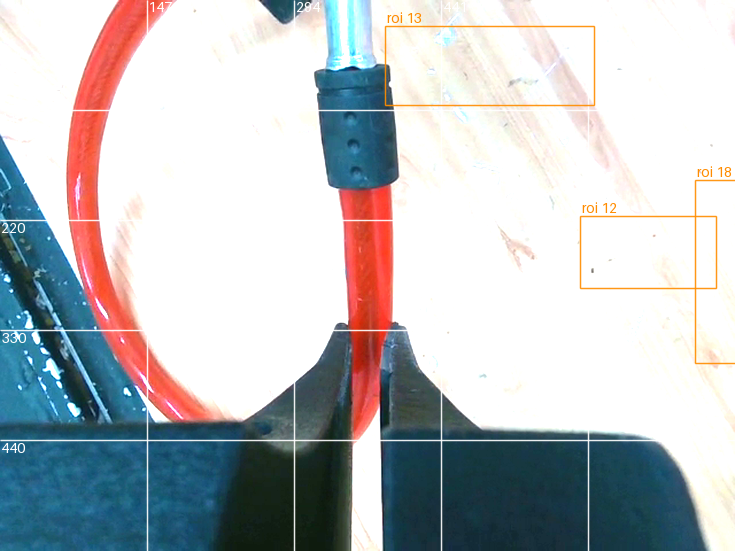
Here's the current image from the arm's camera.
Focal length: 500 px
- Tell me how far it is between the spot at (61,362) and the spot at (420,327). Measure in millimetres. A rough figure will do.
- roughly 186 millimetres
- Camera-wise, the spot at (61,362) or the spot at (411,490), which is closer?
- the spot at (411,490)
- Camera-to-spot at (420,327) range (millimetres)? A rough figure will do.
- roughly 247 millimetres
